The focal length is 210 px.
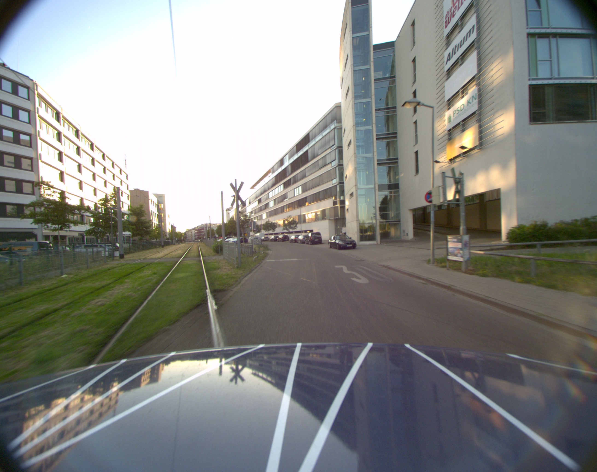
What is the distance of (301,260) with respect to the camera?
46.8ft

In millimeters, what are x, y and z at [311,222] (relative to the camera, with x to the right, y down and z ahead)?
(2581, -3598, 46183)

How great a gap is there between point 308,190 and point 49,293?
42522 millimetres

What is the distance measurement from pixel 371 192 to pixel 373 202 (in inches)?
50.8

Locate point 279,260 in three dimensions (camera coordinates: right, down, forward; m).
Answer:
(-1.42, 1.52, 14.63)

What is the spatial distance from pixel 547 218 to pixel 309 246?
2144cm

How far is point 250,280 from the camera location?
799 cm

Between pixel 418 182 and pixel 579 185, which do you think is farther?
pixel 418 182

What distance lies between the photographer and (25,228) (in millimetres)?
27194

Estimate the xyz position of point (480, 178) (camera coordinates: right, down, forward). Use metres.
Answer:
(12.41, -4.07, 14.36)

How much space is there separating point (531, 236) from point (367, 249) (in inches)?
403

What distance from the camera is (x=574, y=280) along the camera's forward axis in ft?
18.3

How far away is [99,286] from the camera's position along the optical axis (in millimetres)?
7905

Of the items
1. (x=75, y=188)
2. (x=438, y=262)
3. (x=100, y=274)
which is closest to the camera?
(x=438, y=262)

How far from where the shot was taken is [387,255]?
1436 centimetres

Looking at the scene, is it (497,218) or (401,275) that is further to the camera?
(497,218)

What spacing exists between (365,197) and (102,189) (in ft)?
186

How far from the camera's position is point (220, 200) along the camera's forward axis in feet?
74.4

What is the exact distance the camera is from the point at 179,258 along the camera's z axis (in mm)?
18028

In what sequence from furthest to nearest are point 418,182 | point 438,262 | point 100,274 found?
point 418,182, point 100,274, point 438,262

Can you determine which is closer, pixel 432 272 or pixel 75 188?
pixel 432 272

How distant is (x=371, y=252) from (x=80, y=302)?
53.2ft

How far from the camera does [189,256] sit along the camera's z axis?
19.5 meters
